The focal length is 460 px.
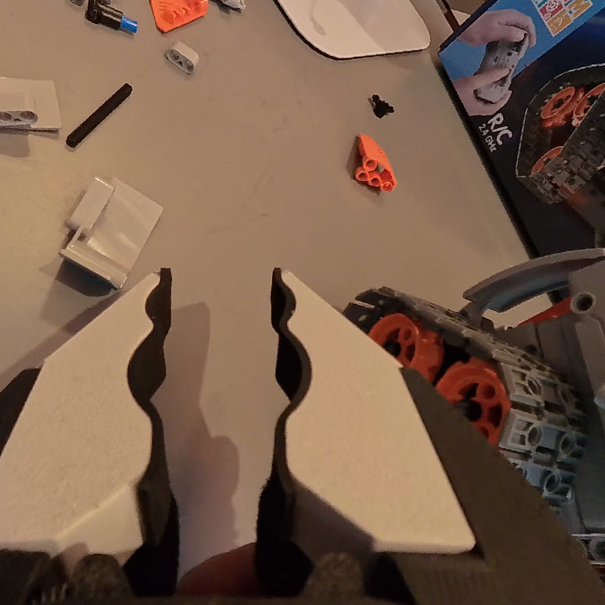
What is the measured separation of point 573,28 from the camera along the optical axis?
34.4cm

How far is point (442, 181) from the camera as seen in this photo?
0.341 metres

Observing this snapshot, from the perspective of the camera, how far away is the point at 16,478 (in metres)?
0.063

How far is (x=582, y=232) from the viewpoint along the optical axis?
34.6cm

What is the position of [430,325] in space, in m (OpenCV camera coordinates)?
(0.045, 0.009, 0.185)

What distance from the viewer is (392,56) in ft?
1.229

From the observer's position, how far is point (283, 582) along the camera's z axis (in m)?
0.149

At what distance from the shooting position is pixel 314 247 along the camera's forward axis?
24.0 cm

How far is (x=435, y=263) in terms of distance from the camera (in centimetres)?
29.6

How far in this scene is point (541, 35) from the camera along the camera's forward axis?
1.171ft

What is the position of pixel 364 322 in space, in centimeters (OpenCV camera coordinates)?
(2.6, 1.0, 22.2)

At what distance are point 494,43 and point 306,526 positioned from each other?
1.320 ft

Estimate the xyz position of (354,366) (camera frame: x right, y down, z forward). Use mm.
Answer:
(9, 13, 97)
